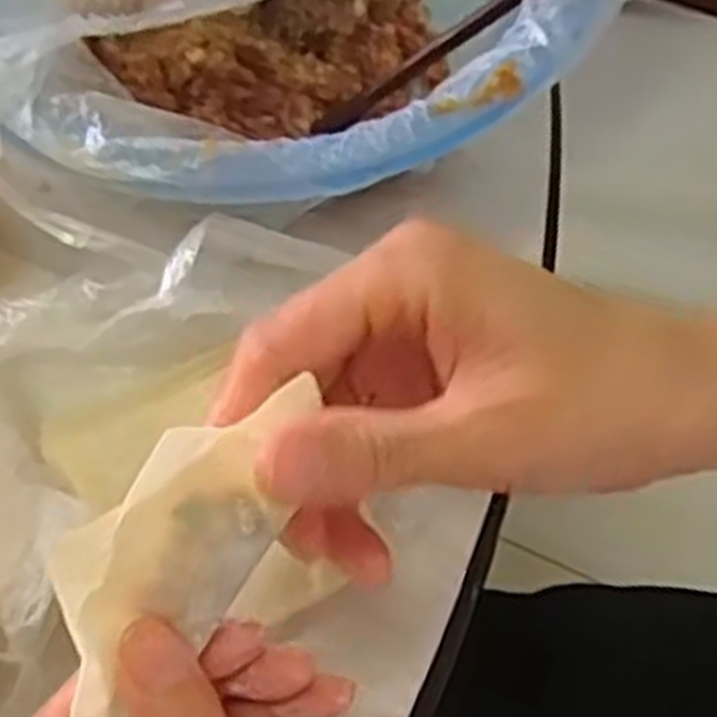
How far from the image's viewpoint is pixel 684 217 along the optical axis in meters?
1.38

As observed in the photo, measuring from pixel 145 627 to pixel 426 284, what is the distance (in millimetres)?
102

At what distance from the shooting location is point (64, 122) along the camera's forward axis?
1.072 feet

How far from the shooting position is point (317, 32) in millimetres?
418

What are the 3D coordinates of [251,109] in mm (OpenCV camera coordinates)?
(-42, -94, 413)

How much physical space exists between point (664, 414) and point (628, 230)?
1.14 meters

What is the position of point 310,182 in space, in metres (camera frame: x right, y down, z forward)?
(-0.016, -0.053, 0.329)

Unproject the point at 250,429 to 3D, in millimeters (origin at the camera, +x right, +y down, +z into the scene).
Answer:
(-25, 16, 244)

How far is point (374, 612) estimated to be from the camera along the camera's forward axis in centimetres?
34.3

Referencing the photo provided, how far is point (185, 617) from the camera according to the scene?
23.7 cm

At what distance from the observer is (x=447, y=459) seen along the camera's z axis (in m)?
0.24

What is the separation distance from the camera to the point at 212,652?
24.6cm

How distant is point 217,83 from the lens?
15.63 inches

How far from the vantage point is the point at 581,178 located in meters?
1.37
